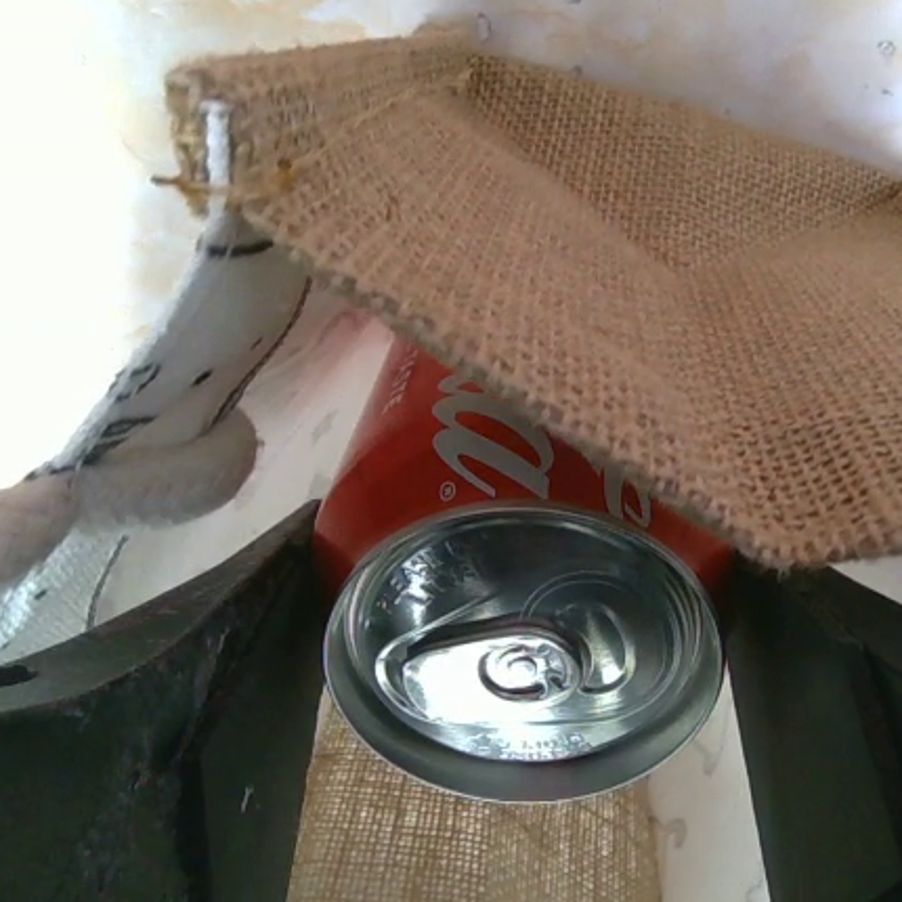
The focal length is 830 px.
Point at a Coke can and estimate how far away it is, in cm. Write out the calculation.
Pixel: (523, 640)
Edge pixels: (323, 504), (691, 734)
Size in the image = sqrt((691 - 323)^2 + (734 - 504)^2) = 434 px
Real size ≈ 6.0 cm
Depth = focal length * real size / size in the image = 830 * 6.0 / 434 = 11.5 cm
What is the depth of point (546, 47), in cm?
20.5
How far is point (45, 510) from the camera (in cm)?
8.0
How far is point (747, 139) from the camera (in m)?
0.204
